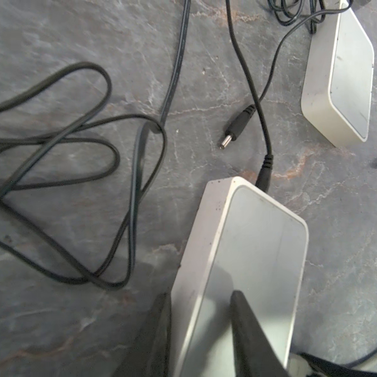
Should the end effector go left or right so it's aligned with the loose connector seen at (233, 132)? Answer: right
Could you estimate how far the inserted connector seen at (265, 170) is from the fingertips of the gripper? Round it. Spell it out. Answer: three inches
Depth of the loose connector seen at (233, 132) from the viewer? Round it. Spell it out. Answer: five inches
